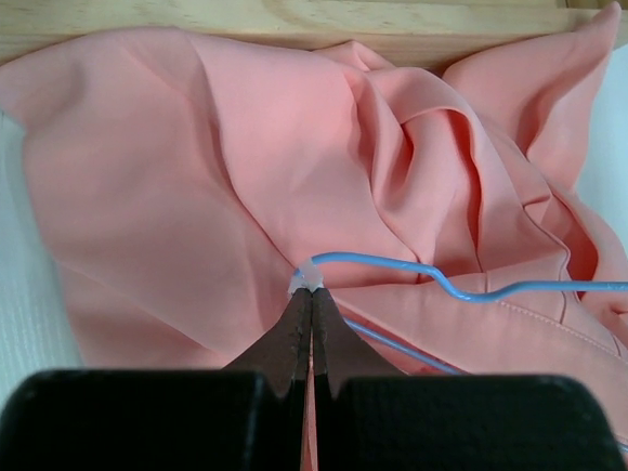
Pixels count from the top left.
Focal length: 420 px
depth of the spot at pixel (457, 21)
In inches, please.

9.3 in

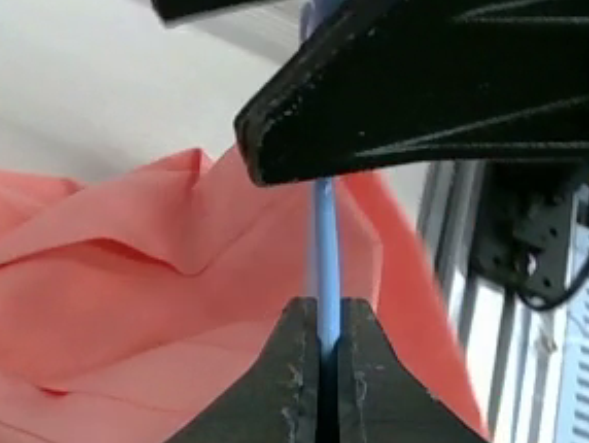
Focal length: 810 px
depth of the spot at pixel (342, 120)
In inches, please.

4.9 in

